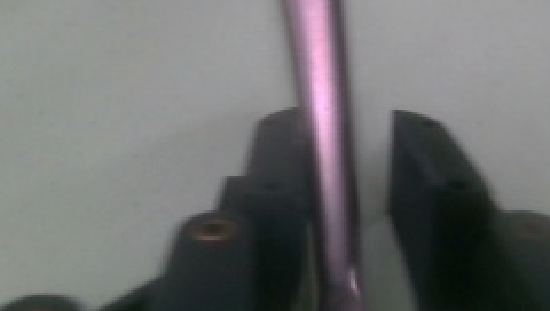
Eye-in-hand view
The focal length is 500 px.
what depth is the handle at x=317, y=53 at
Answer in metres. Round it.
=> 0.11
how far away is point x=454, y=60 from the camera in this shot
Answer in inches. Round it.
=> 5
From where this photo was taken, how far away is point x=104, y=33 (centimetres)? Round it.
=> 12
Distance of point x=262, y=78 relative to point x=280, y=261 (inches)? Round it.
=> 2
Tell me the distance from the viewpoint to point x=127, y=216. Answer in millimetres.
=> 110
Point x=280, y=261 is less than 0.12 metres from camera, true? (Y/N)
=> Y
